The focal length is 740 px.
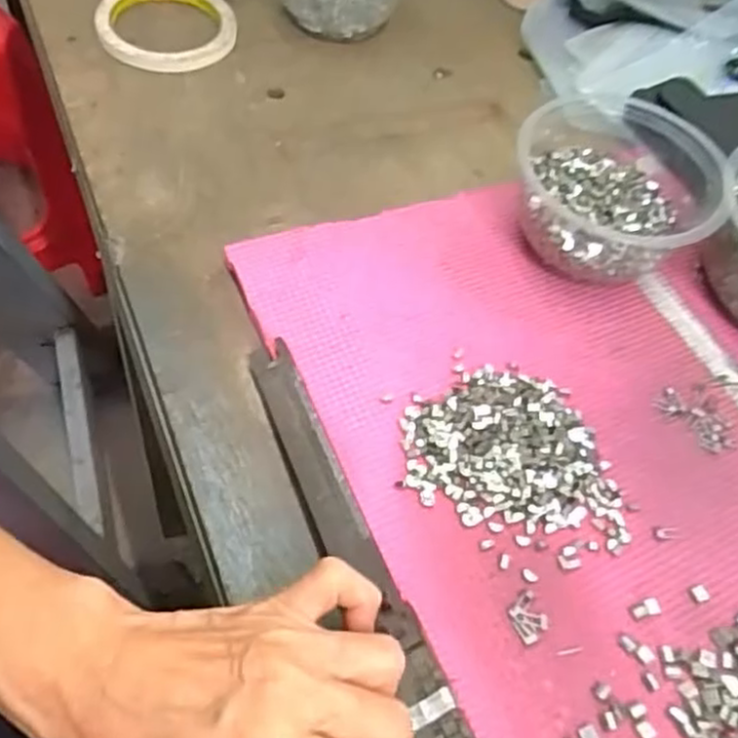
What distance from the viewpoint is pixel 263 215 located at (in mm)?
442

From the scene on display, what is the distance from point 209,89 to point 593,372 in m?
0.308

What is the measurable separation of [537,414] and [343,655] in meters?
0.157

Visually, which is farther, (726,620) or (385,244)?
(385,244)

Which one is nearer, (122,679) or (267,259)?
(122,679)

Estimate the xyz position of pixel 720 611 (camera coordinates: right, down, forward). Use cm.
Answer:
(15.5, 10.7, 34.1)

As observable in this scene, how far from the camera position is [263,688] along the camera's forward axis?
0.811 ft

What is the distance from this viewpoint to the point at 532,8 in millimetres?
586

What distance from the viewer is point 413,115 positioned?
508 mm

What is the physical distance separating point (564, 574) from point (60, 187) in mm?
902

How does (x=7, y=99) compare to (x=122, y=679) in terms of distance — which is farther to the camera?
(x=7, y=99)

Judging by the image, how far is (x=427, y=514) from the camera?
13.61 inches

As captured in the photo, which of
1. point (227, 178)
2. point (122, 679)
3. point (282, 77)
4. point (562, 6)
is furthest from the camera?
point (562, 6)

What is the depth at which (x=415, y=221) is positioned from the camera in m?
0.443

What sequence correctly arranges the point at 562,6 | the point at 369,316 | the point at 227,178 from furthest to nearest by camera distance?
the point at 562,6, the point at 227,178, the point at 369,316

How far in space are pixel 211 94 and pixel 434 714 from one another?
15.43 inches

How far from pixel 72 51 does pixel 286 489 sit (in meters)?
0.352

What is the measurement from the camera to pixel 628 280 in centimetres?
43.5

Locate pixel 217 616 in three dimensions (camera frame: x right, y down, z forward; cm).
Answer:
(-5.6, 9.2, 28.0)

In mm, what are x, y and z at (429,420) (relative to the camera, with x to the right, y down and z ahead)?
(29, 25, 365)

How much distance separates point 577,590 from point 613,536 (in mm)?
33

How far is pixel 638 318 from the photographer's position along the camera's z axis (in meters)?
0.429

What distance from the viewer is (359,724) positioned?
0.261 metres
